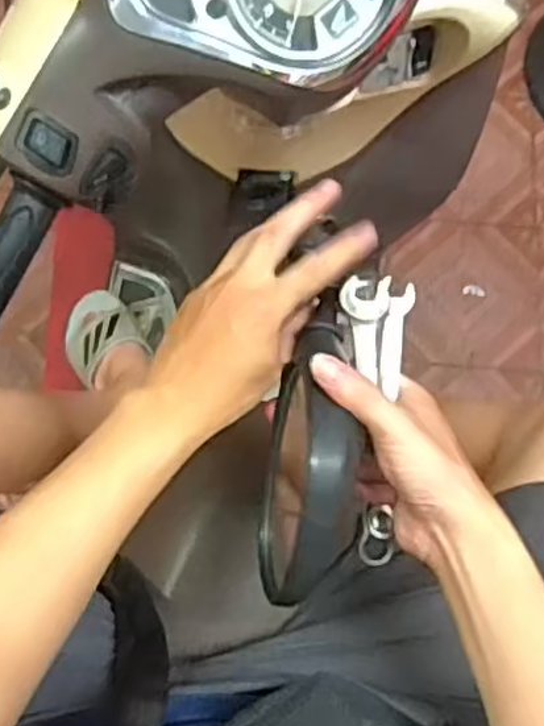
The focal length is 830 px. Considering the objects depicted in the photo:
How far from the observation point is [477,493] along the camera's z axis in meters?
0.465

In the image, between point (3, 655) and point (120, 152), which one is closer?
point (3, 655)

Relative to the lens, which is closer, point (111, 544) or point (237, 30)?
point (111, 544)

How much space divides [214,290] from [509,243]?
4.285 ft

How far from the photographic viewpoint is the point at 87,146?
0.494 metres

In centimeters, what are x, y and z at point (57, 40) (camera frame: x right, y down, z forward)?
(-12.5, -18.9, 46.8)

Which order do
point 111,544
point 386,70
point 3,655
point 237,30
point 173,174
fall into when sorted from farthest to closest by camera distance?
1. point 173,174
2. point 386,70
3. point 237,30
4. point 111,544
5. point 3,655

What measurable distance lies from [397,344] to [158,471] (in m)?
0.168

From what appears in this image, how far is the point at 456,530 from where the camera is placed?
46.4 cm

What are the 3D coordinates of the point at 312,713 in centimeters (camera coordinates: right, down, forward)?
(2.1, 18.7, 45.2)

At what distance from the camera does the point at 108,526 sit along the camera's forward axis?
0.434m

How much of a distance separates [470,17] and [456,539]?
1.389ft

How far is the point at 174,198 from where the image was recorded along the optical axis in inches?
44.49

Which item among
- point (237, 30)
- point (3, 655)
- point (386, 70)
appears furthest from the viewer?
point (386, 70)

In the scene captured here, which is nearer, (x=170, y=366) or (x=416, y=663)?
(x=170, y=366)

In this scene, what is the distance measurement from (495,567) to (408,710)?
0.110 meters

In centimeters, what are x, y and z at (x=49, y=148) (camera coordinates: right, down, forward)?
(-13.1, -12.7, 47.4)

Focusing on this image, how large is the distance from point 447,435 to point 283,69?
0.770 ft

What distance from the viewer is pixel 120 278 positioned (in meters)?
1.195

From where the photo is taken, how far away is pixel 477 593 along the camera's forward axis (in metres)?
0.452

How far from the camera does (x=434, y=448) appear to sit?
466 millimetres

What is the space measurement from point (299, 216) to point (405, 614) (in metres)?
0.266

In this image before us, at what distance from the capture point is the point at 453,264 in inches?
65.99
